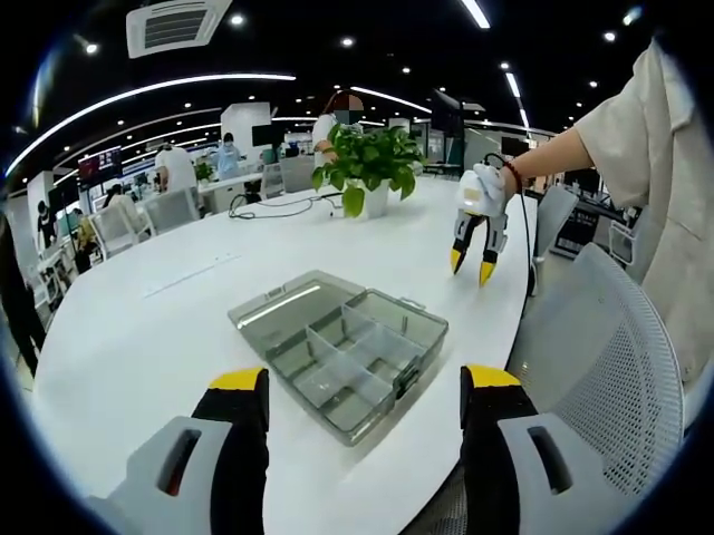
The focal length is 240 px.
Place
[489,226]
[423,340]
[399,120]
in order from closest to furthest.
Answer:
[423,340], [489,226], [399,120]

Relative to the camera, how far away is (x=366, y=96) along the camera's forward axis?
4658 millimetres

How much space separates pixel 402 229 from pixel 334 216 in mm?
250

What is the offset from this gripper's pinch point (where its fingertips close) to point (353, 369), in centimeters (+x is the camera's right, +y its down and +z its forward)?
(-1.2, 3.5, 8.3)

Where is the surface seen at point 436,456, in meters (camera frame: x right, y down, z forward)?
(0.065, 0.166, 0.147)

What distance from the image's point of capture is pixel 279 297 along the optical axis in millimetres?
323

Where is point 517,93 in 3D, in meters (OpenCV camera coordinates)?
(3.426, -3.841, 3.259)

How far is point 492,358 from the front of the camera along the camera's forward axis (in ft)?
0.792

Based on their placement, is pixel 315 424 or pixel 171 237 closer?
pixel 315 424

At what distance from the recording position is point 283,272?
0.443m

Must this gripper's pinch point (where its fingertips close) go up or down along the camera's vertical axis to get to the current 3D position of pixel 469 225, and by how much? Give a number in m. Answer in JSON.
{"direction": "up", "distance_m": 0.129}

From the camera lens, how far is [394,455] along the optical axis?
0.153 meters

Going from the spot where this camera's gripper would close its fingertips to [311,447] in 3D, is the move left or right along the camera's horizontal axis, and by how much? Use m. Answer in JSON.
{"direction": "left", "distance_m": 0.048}

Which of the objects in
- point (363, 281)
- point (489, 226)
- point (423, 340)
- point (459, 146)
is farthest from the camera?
point (459, 146)

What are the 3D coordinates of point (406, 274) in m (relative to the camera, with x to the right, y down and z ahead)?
(0.082, 0.015, 0.428)

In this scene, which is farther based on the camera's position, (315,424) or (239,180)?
(239,180)

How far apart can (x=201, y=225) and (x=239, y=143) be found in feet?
16.147

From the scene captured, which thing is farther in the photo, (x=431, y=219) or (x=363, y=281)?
(x=431, y=219)

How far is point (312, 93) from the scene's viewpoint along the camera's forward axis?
4433 millimetres

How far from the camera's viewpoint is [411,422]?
0.182m

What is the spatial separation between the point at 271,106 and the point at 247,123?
2.517 feet

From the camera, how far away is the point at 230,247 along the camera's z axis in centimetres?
56.5

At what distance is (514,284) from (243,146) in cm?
573.1

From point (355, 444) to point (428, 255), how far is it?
40.8cm

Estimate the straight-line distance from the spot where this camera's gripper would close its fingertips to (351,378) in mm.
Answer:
128

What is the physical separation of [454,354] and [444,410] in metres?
0.080

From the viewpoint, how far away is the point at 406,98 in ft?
15.221
